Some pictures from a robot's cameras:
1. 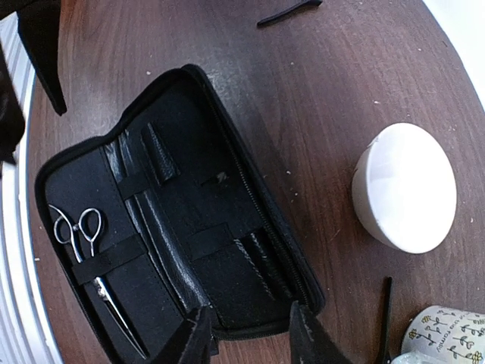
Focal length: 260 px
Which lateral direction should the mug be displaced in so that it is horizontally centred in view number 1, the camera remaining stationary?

left

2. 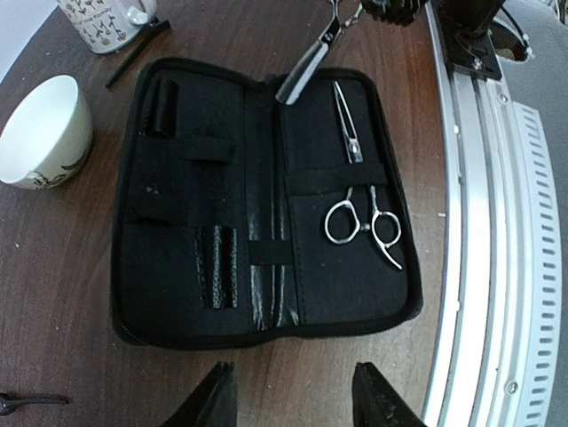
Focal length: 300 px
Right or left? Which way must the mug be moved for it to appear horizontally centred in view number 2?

right

